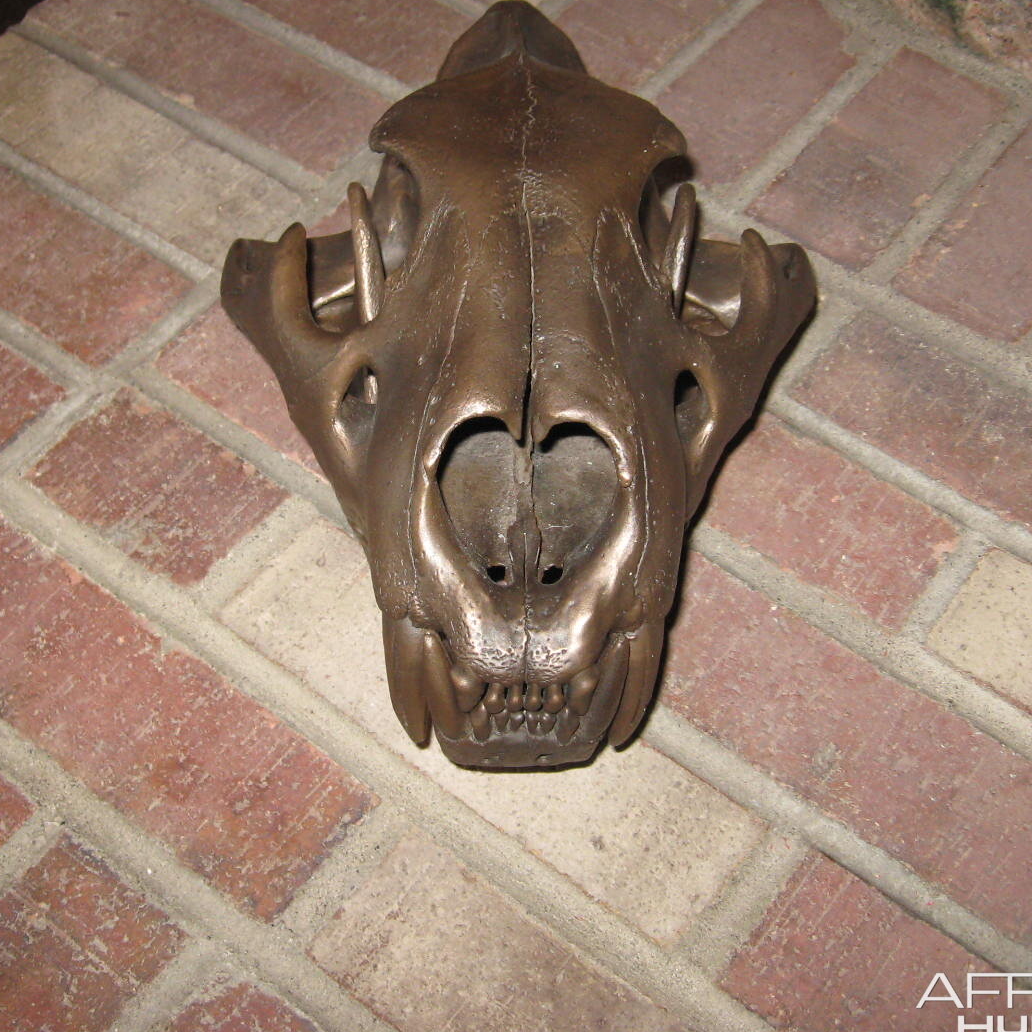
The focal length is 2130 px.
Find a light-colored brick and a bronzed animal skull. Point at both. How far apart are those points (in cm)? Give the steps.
Light-colored brick: pixel (565, 813), depth ≈ 76.0 cm
Bronzed animal skull: pixel (517, 385), depth ≈ 67.7 cm
Difference across the image ≈ 15.1 cm
Depth difference = 76.0 - 67.7 = 8.3 cm
Distance = √(difference across the image² + depth difference²) = √(15.1² + 8.3²) = 17.2 cm
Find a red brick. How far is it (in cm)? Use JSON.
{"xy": [130, 712], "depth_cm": 78.5}
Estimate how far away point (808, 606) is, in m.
0.797
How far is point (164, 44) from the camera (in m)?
0.955
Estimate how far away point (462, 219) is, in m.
0.716
